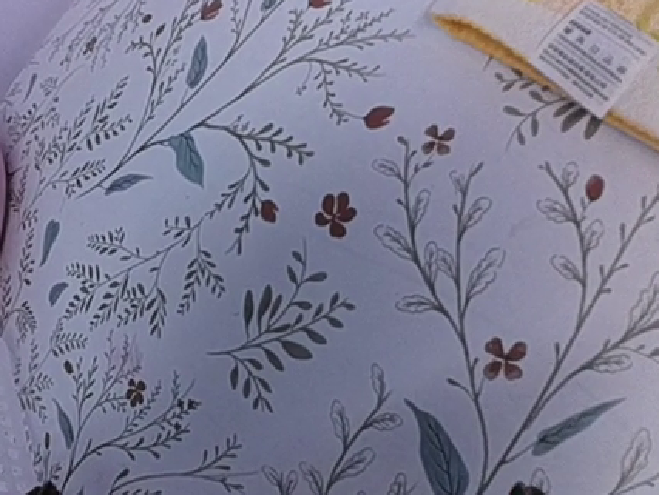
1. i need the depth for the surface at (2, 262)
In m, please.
0.336m.
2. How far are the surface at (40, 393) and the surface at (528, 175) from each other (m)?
0.286m.
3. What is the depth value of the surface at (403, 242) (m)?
0.175m.
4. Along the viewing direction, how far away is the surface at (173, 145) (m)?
0.250m.
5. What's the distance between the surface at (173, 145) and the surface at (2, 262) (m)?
0.195m.
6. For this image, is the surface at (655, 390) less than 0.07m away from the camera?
No.
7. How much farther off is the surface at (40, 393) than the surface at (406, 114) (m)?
0.091m.
